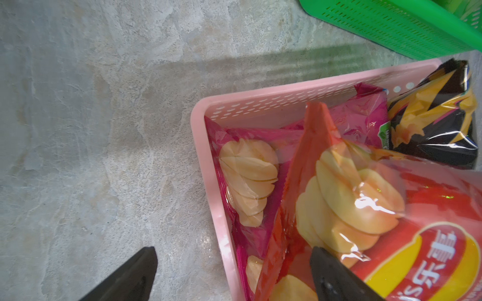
Is the magenta bag seen at (260, 135) less than 8 inches from where the fingers end?
Answer:
Yes
